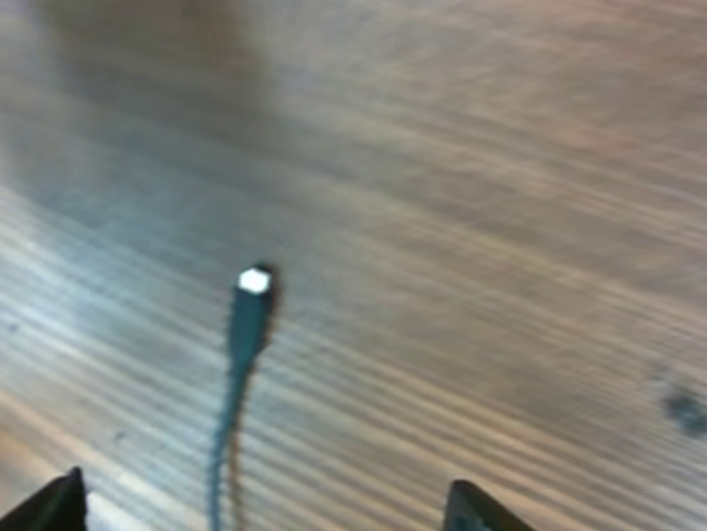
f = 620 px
- Tell me the distance from the viewpoint to the spot at (305, 385). (Unit: inches)
- 7.9 in
- distance camera the spot at (483, 307)
(Unit: inches)
- 6.9 in
- Would the spot at (289, 18) be more than 2.9 in from the camera in this shot? True or false?
- true
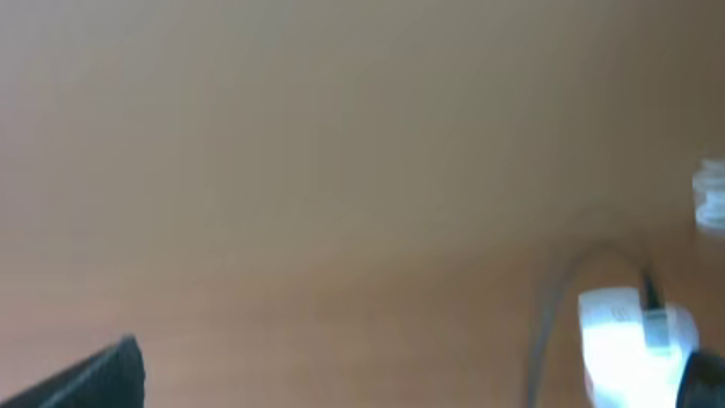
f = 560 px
- Tell me the distance from the viewpoint to the spot at (703, 225). (Unit: inches)
- 22.8 in
- distance camera the spot at (568, 345)
(Unit: inches)
- 17.4 in
- Would the spot at (671, 407) be more than 6.9 in from the camera in this shot? True or false?
- true
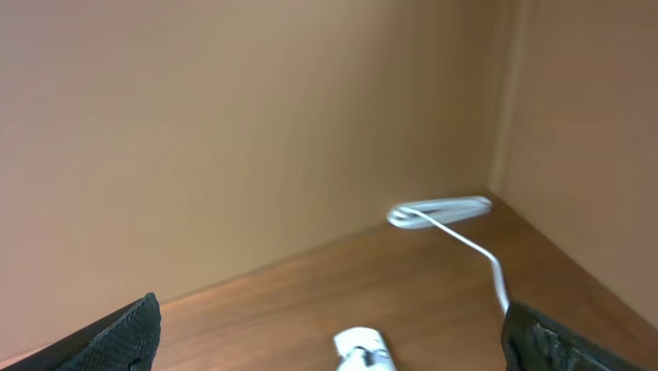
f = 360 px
- Tell me the distance from the viewpoint to the spot at (456, 101). (Unit: inches)
- 24.8 in
- distance camera the spot at (123, 33)
(Unit: inches)
- 16.5 in
- Would the spot at (442, 113) be more than 40 in from the camera in this shot? True or false?
- false
